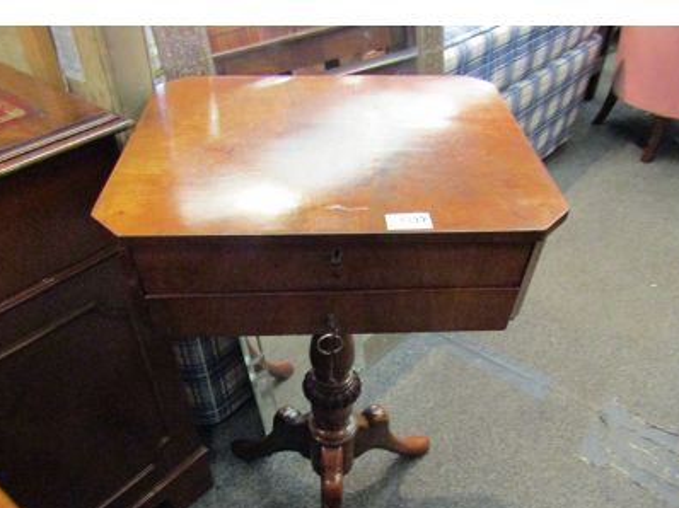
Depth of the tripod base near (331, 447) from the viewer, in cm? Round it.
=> About 105 centimetres.
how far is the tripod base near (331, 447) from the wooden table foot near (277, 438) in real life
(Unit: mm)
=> About 179 millimetres.
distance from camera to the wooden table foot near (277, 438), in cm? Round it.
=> About 121 centimetres.
